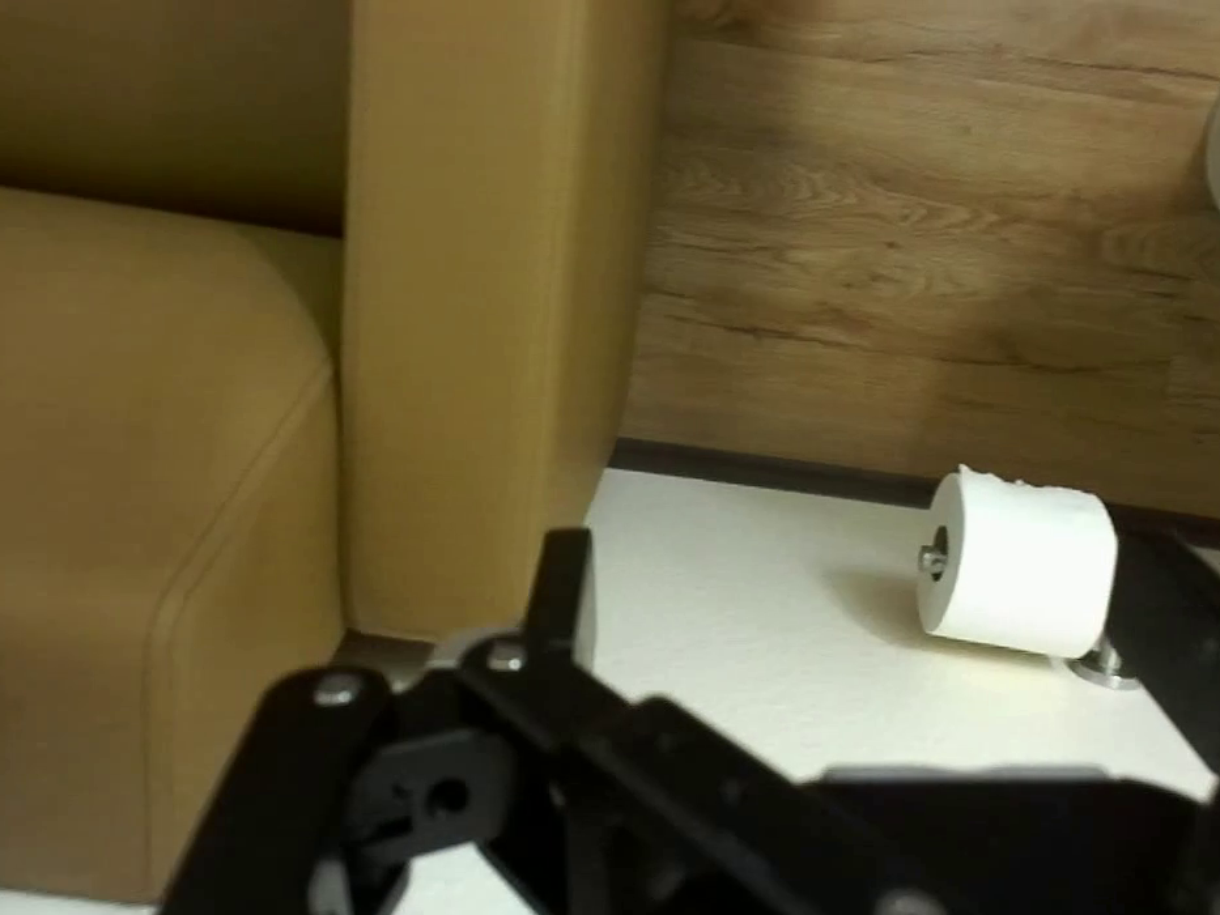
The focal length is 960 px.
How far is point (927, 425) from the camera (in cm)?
115.1
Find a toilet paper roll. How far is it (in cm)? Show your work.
Position in the image: (1028, 561)
Edges: (1001, 647), (1031, 485)
Size in pixels = √((1031 - 1001)² + (647 - 485)²) = 165 px
Actual size ≈ 11.5 cm
Distance from the camera = focal length · actual size / size in pixels = 960 · 11.5 / 165 = 66.9 cm
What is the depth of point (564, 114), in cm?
43.2
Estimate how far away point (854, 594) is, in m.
0.800
